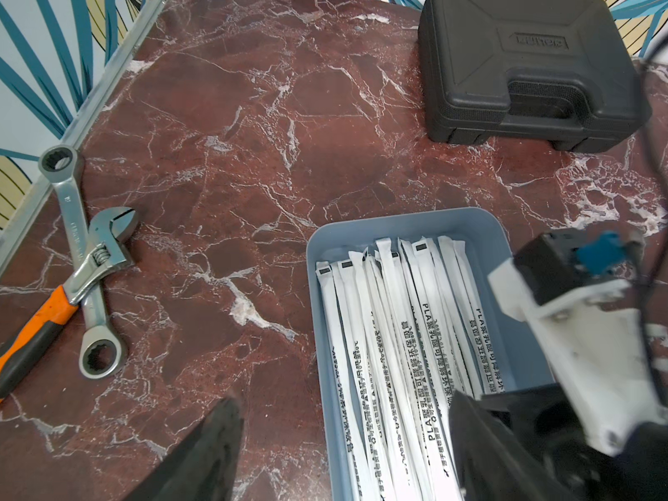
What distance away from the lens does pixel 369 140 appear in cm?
33.6

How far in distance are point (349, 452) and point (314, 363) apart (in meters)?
0.070

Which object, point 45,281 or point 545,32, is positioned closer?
point 45,281

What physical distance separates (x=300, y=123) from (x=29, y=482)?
0.380 metres

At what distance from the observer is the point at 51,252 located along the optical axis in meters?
0.280

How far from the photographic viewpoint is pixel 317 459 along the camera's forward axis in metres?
0.234

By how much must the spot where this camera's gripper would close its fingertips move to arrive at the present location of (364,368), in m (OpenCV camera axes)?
(0.023, 0.046, 0.147)

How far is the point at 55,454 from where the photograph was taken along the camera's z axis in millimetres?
229

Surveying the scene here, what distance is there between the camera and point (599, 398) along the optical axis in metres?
0.129

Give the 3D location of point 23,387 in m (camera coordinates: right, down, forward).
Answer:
(-0.256, 0.106, 0.243)

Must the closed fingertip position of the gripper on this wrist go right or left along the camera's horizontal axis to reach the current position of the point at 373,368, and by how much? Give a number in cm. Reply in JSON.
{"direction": "right", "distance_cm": 3.1}

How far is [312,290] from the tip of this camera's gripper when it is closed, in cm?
14.6

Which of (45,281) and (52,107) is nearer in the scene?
(45,281)

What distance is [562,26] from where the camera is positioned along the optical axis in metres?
0.318

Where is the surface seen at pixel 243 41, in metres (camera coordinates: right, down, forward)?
(-0.121, -0.263, 0.380)

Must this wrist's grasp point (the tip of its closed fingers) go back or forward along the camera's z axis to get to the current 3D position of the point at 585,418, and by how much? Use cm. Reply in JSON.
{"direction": "forward", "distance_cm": 3.3}

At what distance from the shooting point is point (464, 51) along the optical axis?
0.979ft

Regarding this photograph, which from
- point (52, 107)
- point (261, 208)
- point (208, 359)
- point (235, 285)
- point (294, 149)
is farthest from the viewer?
point (52, 107)

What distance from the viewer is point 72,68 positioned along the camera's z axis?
374 mm

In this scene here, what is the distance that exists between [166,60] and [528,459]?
48.0cm

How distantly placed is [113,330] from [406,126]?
36.3 centimetres

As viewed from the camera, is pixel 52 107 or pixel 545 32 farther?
pixel 52 107

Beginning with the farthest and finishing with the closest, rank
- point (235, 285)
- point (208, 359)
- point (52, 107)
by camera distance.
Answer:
point (52, 107) → point (235, 285) → point (208, 359)

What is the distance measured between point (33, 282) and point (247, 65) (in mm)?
316

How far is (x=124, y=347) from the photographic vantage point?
249 millimetres

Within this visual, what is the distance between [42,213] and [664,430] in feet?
1.583

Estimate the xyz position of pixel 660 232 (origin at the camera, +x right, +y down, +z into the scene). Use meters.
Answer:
(0.380, -0.020, 0.310)
